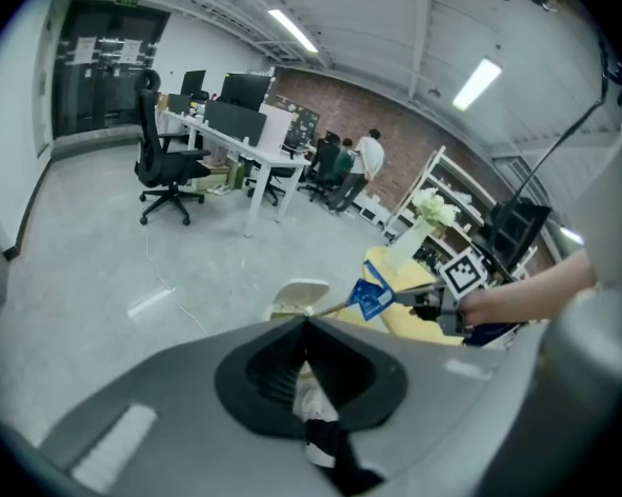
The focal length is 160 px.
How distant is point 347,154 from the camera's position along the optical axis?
2411mm

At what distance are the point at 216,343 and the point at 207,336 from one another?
0.94m

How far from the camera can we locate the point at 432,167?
2.21 metres

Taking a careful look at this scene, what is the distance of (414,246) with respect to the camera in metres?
0.57

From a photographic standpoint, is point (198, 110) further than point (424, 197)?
Yes

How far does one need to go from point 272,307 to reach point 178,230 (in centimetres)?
110.8

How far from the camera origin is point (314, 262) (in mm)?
1568

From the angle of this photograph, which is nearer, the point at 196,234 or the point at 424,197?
the point at 424,197

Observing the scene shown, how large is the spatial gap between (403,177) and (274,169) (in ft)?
9.22

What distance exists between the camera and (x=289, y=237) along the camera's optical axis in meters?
1.69

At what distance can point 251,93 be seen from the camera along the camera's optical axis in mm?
828

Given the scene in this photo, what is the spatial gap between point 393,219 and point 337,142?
181.6cm

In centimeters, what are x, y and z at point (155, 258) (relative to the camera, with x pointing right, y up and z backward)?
(-106.8, -9.1, -81.3)

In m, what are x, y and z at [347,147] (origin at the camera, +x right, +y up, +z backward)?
(0.677, 1.777, -2.477)

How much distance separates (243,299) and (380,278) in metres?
0.90

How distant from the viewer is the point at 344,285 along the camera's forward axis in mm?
1518

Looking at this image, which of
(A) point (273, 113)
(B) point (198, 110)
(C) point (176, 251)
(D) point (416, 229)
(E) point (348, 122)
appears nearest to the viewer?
(D) point (416, 229)

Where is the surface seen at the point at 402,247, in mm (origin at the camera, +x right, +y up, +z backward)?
(364, -2, -587)

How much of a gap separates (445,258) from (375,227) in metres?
1.75

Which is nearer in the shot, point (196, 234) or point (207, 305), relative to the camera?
point (207, 305)

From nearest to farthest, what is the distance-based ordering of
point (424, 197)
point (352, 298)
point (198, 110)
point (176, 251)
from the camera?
1. point (352, 298)
2. point (424, 197)
3. point (176, 251)
4. point (198, 110)

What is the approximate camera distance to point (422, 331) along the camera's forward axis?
426 mm

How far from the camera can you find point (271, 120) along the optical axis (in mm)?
846
